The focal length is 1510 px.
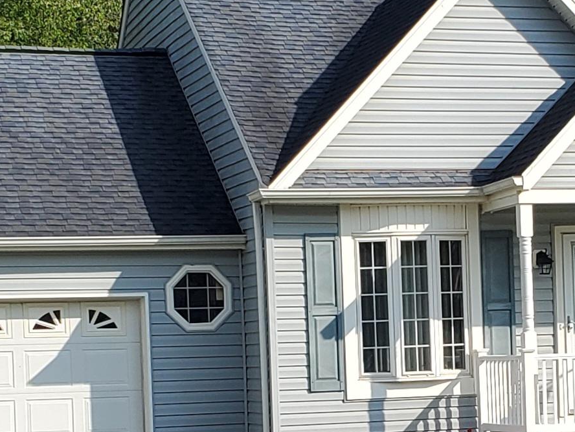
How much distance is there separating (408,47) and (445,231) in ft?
6.93

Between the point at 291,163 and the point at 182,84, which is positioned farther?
the point at 182,84

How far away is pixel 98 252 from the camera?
17.1 meters

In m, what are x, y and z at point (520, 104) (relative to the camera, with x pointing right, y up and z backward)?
(2.70, 1.29, -17.44)

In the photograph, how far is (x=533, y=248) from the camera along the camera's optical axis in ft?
57.2

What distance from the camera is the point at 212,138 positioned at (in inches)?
727

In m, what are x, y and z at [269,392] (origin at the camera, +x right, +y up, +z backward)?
(-0.20, -1.95, -16.65)

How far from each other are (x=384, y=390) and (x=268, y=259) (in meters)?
1.97

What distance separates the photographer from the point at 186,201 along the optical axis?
1773cm

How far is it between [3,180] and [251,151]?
289cm

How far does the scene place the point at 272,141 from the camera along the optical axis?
1696cm

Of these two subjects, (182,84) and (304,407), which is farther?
(182,84)

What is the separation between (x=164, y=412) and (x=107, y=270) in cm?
173

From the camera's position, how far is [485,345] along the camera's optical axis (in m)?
17.1

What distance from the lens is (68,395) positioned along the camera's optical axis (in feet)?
56.4

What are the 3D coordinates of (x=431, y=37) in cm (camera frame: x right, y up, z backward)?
(163, 202, -1715)

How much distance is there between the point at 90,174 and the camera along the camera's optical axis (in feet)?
58.3

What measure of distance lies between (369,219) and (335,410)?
2.15 metres

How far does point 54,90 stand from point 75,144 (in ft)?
3.88

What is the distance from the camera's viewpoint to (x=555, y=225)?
17.4 meters
